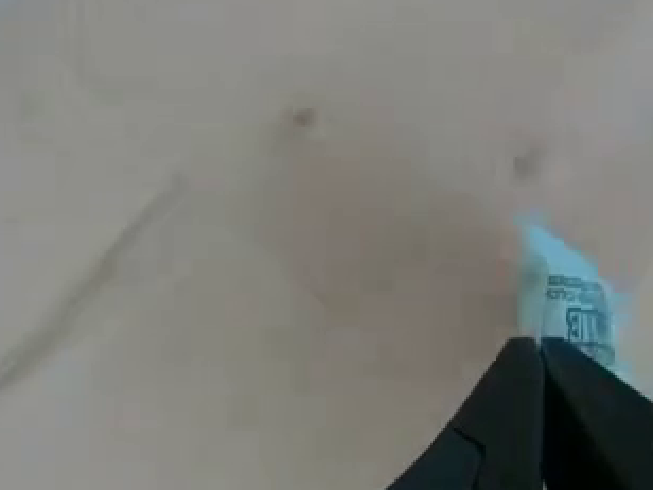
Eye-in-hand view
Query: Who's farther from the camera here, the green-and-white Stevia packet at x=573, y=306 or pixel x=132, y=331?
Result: Pixel x=132, y=331 is the farther one.
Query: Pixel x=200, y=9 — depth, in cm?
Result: The depth is 15.6 centimeters.
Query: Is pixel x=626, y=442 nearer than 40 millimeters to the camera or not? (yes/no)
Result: no
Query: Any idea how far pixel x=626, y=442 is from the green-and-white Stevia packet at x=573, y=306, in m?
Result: About 0.066 meters.
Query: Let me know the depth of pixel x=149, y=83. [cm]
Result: It's roughly 15.7 centimeters from the lens.
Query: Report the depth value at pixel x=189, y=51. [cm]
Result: The camera is 15.6 centimeters from pixel x=189, y=51.
